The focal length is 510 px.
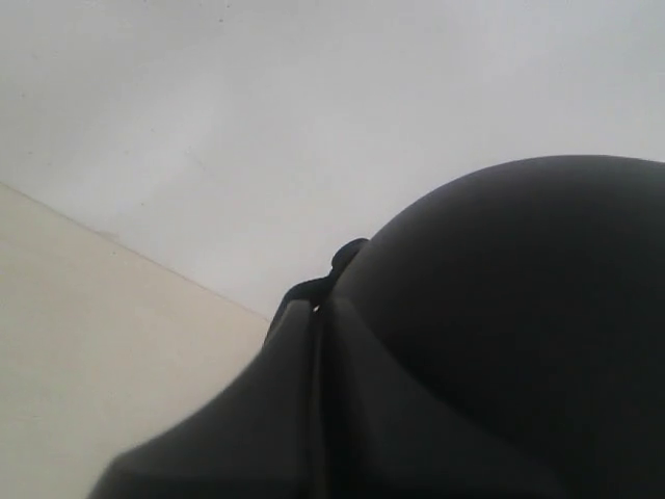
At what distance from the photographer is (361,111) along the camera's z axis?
0.49 meters

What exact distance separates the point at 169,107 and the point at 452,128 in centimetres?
27.7

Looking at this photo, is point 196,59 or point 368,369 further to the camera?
point 196,59

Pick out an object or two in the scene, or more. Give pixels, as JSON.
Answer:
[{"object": "helmet shell", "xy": [521, 301]}]

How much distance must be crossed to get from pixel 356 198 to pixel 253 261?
0.16 m

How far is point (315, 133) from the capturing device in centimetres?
51.0

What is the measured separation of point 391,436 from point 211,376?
0.61 metres

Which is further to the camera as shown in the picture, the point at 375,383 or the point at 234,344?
the point at 234,344

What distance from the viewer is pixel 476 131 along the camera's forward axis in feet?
1.73

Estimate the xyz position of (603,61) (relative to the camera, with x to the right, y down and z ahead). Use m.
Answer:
(0.251, -0.151, 0.474)

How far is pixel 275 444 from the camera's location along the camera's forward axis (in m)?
0.06

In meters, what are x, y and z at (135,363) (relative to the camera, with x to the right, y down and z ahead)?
(-0.203, 0.143, 0.538)

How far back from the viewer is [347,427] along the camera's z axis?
76 mm

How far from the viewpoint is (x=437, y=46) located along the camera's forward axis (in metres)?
0.45

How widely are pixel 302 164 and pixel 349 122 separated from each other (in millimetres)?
71

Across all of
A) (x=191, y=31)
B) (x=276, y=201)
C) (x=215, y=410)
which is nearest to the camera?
(x=215, y=410)

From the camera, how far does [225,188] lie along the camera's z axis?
55.5cm

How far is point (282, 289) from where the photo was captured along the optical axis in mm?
695
